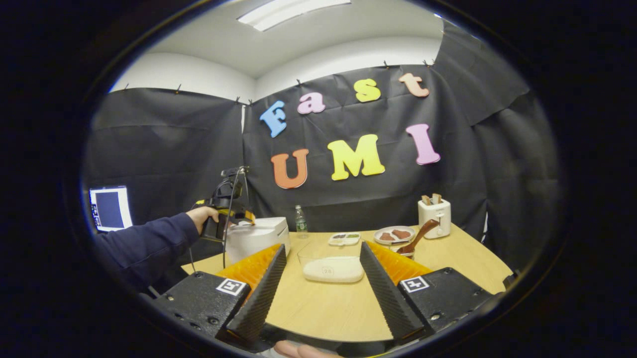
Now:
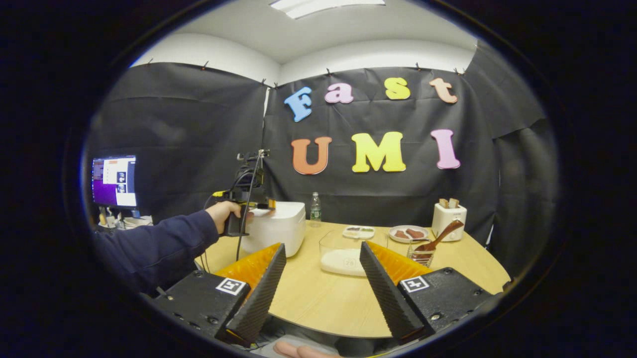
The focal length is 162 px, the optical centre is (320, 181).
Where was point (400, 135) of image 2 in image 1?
[375, 137]
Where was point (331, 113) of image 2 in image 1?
[305, 124]
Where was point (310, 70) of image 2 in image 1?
[283, 82]
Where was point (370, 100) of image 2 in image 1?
[342, 105]
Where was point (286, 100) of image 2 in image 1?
[262, 117]
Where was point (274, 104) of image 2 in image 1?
[250, 122]
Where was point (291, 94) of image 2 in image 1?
[266, 110]
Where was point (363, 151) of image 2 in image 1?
[340, 158]
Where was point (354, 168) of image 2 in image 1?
[334, 176]
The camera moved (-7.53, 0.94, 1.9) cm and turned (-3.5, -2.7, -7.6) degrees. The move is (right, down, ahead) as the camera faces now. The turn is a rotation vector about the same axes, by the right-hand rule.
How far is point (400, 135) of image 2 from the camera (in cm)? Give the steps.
Match in image 1: (375, 137)
Lens distortion: too large to triangulate
Depth by eye ≈ 92.5 cm
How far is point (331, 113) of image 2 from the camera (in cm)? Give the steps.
Match in image 1: (305, 124)
Lens distortion: too large to triangulate
Depth by eye ≈ 110.6 cm
